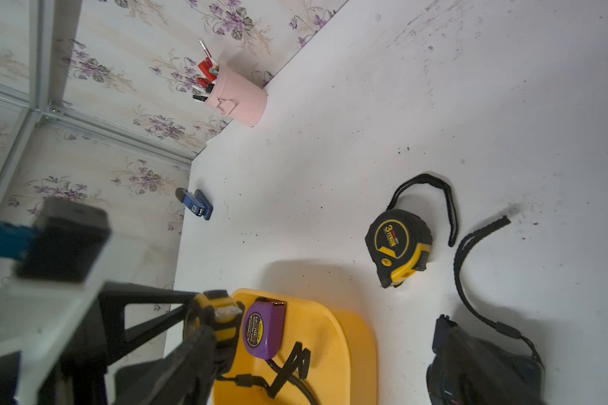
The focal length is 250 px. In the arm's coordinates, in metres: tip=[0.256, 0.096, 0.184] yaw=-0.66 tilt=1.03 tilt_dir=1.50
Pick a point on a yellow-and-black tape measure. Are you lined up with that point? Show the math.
Yellow-and-black tape measure: pixel (399, 239)
Spot straight below the gripper: (464, 314)
Gap right in the image ≈ -0.039 m
Gap up in the image ≈ 0.061 m
Image right, in the arm's axes = (cos(yaw), sin(yaw)) = (cos(-0.66), sin(-0.66)) = (0.790, -0.613)
Image up, in the arm's axes = (-sin(yaw), cos(yaw)) = (0.613, 0.790)
Move = gap right * image right + gap up * image up = -0.039 * (0.790, -0.613) + 0.061 * (0.613, 0.790) = (0.007, 0.072) m
Goal = tip + move = (0.256, 0.096) + (0.007, 0.072) = (0.263, 0.168) m
Length of the move = sqrt(0.007^2 + 0.072^2) = 0.072 m
Lined up (within 0.02 m)? 0.072 >= 0.02, so no
